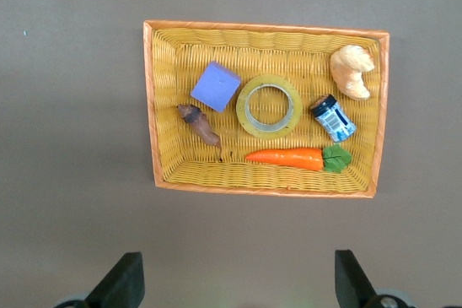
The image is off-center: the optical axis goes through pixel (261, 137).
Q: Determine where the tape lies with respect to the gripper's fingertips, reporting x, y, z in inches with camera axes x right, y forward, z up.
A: (0.6, 17.1, 2.8)
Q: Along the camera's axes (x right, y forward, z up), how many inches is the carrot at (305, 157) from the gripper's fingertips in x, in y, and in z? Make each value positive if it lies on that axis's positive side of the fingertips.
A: (3.6, 17.0, 0.9)
